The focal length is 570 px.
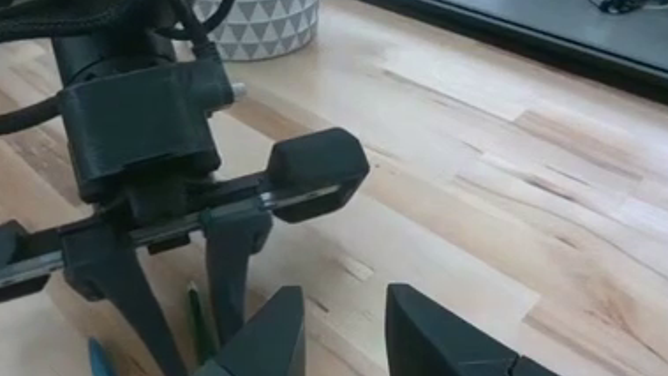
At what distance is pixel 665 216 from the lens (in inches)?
13.54

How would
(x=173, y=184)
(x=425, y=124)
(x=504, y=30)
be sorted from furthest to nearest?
(x=504, y=30)
(x=425, y=124)
(x=173, y=184)

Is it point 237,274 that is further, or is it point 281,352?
point 237,274

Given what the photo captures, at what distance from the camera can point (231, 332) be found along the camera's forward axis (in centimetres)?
25.6

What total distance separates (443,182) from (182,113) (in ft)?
0.649

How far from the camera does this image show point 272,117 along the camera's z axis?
42.0 cm

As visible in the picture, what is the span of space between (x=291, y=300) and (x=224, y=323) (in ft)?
0.558

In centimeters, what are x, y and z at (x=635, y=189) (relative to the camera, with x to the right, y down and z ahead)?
(18.3, 0.1, 36.2)

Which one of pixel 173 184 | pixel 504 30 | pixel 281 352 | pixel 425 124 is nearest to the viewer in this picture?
pixel 281 352

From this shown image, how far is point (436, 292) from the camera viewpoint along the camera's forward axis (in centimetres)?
29.5

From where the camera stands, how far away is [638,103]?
44.0 cm

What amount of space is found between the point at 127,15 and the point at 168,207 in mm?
82

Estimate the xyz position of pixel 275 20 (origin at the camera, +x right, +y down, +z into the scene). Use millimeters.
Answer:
(-48, -136, 467)

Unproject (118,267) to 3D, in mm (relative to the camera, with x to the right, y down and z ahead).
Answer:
(-93, 34, 240)

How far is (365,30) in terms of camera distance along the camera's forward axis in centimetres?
53.9

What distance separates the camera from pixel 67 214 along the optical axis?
0.335 meters

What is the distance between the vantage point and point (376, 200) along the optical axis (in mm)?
349

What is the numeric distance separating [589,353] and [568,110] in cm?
21.8

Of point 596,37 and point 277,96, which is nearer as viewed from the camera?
point 277,96

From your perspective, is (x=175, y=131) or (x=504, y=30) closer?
(x=175, y=131)

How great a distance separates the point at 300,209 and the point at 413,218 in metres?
0.074

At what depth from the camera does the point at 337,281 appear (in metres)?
0.299

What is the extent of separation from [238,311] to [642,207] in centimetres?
24.6
